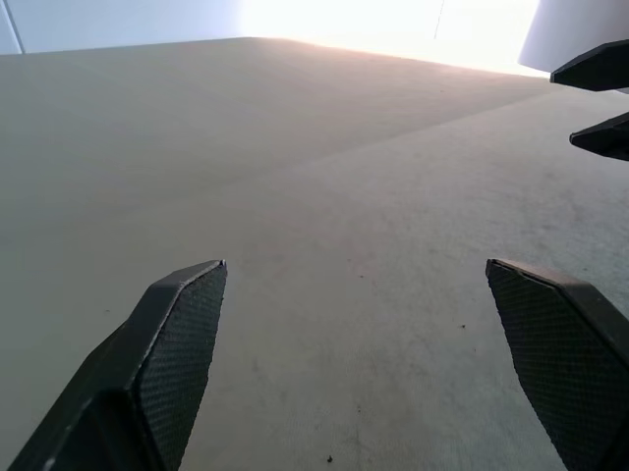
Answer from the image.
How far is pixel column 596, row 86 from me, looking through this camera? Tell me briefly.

Roughly 9.6 inches from the viewpoint.

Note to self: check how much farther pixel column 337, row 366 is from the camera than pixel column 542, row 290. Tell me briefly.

3.1 inches farther.

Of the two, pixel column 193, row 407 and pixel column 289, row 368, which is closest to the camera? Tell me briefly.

Pixel column 193, row 407 is nearer.

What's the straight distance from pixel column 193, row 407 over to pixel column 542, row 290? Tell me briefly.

They're about 2.9 inches apart.

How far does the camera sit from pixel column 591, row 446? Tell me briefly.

Pixel column 591, row 446 sits about 2.5 inches away.

